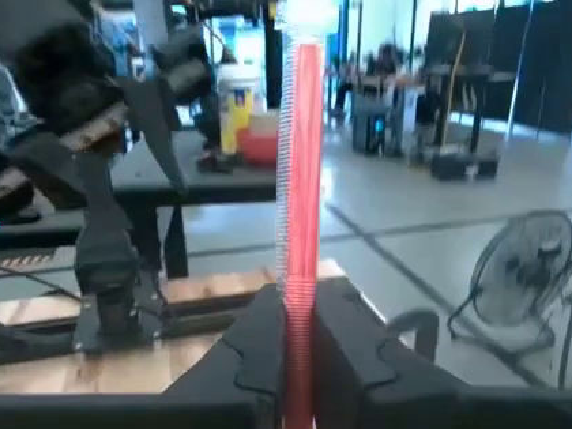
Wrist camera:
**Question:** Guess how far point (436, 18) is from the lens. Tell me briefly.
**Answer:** Its depth is about 4.95 m.

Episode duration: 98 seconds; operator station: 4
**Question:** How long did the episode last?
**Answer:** 98 seconds

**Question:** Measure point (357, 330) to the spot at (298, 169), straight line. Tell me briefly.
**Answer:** It comes to 0.03 m.

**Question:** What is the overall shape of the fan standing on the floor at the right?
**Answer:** Round

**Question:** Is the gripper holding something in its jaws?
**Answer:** Yes, it is.

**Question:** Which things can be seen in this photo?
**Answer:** A red comb-like object in a gripper, a black robot arm, tables, a bucket, a red container and a floor fan are in view.

